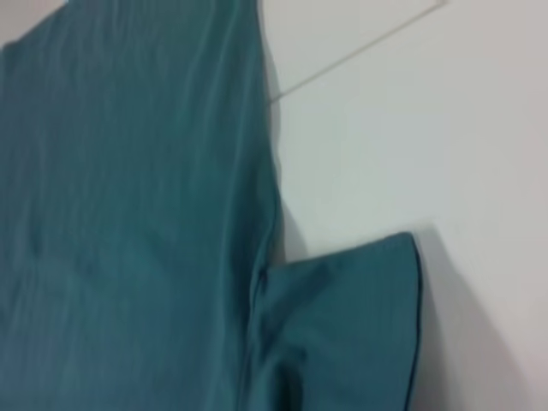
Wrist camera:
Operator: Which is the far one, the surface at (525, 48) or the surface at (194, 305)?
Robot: the surface at (194, 305)
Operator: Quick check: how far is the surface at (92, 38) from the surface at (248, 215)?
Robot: 32.5 cm
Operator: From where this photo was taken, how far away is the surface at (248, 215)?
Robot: 30.8 cm
